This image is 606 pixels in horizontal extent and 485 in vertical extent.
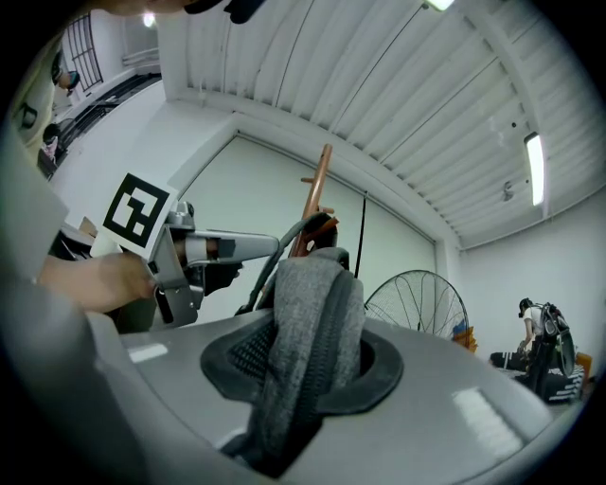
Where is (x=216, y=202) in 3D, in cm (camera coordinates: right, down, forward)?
(-73.2, -30.5, 105.3)

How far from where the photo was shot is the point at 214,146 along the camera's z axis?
3.608 ft

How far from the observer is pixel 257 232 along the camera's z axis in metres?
1.10

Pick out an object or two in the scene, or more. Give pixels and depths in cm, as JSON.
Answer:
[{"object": "backpack", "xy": [311, 312], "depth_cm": 8.0}, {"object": "rack", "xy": [317, 188], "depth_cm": 39.0}]

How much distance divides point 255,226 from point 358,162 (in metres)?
1.33

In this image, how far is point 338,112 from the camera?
118.0 cm

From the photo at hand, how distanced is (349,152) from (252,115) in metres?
1.15

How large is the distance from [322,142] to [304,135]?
20.5cm

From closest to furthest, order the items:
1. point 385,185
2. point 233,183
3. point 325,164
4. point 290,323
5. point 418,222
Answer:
point 290,323 < point 325,164 < point 233,183 < point 385,185 < point 418,222

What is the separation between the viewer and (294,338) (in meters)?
0.07

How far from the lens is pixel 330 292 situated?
0.09 meters

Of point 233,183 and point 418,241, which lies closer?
point 233,183

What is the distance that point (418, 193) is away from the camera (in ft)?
5.62

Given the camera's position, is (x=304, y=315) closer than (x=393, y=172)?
Yes

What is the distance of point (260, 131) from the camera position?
1.29m

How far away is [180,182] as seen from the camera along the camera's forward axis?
0.90 meters

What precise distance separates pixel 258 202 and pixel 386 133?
1518 mm

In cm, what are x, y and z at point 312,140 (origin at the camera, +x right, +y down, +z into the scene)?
(8.6, -104.5, 134.0)
